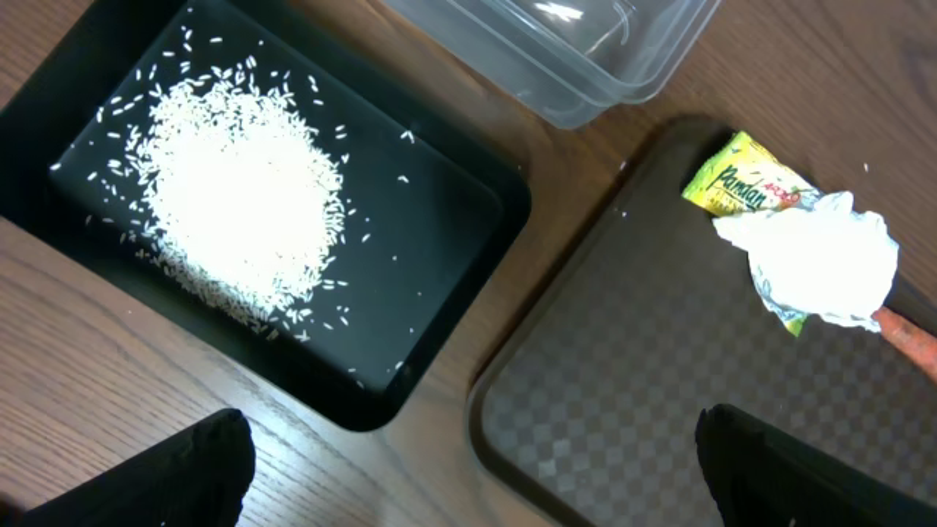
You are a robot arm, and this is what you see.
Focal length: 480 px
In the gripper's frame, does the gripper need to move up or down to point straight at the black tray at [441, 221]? The gripper should go down.
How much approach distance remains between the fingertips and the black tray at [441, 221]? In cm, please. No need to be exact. Looks like 23 centimeters.
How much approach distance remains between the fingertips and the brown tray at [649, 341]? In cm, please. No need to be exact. Looks like 21 centimeters.
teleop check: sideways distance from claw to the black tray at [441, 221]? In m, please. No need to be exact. Should be 0.02 meters left.
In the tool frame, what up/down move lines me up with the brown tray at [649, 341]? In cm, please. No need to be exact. It's 13 centimeters down in the gripper's frame.
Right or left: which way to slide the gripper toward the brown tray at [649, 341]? Right.
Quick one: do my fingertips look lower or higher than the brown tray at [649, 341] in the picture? In the picture, the fingertips appear lower than the brown tray at [649, 341].
